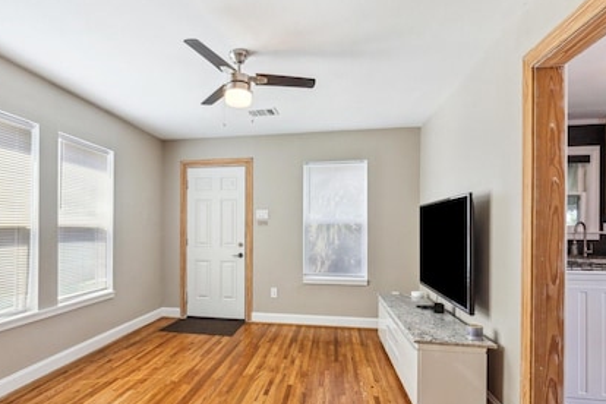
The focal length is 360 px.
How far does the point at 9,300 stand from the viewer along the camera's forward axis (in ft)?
8.02

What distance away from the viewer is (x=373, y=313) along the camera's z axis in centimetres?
453

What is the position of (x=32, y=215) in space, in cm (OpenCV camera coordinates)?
(-226, 12, 271)

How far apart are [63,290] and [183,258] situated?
1.87 metres

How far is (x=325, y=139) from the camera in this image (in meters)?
4.81

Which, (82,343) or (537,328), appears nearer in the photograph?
(537,328)

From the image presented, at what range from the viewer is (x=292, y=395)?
101 inches

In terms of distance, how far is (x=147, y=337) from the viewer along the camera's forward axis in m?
3.79

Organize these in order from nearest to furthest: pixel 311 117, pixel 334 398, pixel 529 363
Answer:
pixel 529 363 < pixel 334 398 < pixel 311 117

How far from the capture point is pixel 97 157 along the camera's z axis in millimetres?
3619

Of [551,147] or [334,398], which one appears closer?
[551,147]

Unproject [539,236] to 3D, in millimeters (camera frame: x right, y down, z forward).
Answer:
(1227, 199, 2068)

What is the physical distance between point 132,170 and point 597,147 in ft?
17.2

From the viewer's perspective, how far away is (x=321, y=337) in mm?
4098

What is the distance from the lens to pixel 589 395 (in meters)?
2.49

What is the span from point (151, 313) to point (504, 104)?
4.36 meters

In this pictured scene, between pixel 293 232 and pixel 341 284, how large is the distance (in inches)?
36.1

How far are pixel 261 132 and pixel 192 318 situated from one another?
268 centimetres

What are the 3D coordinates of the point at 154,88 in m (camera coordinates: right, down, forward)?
(-1.36, -1.01, 3.17)

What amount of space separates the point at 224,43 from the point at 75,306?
265cm

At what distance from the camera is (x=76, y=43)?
238 centimetres

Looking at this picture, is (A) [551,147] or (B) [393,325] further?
(B) [393,325]

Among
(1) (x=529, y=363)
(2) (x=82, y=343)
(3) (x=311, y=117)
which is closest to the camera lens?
(1) (x=529, y=363)
